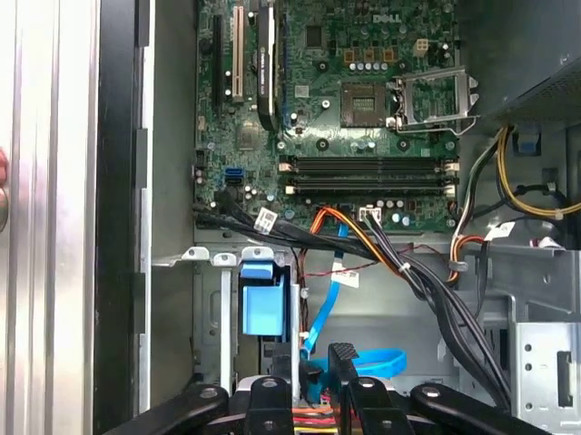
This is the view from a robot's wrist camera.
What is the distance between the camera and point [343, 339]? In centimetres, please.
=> About 34.8 centimetres.
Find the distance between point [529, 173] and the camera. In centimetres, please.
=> About 34.0 centimetres.
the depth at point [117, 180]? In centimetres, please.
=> About 18.2 centimetres.
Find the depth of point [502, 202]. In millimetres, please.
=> About 332 millimetres.
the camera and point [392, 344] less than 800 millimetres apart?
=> Yes.
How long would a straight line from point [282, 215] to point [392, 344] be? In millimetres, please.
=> About 165 millimetres.
